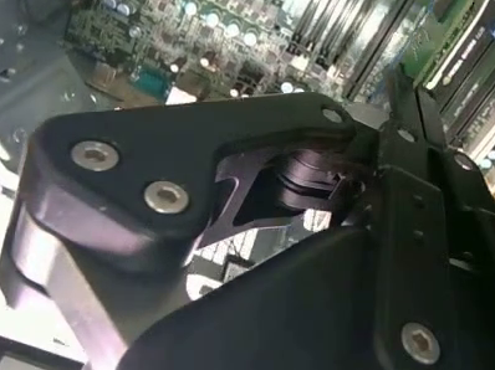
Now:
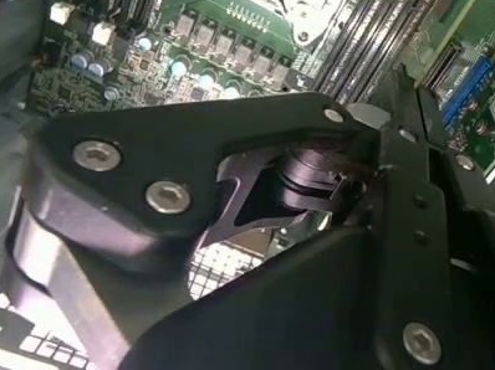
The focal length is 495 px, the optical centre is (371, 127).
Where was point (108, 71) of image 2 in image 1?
[132, 12]
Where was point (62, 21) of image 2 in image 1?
out of view
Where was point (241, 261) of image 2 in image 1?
hidden
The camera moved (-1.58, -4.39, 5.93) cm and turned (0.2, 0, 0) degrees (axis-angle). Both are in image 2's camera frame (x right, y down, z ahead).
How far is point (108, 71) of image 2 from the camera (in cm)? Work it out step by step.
In image 1: (132, 12)
Lens distortion: small
With the camera's turn undone = (132, 12) rotated by (-0.2, 0, 0) degrees = (132, 14)
Parallax in y = 14 - 71 = -57 px
Pixels from centre = 14 - 127 = -113 px
Depth = (focal length × move down - pixels from centre × move ahead) / parallax = (495 × (-4.39) - (-113) × 5.93) / (-57) = (-2173.05 - (-670.09)) / (-57) = -1502.96 / (-57) = 26.4 cm
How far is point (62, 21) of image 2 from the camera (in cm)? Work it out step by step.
In image 1: out of view, so can't triangulate
Depth by eye ≈ 23.0 cm
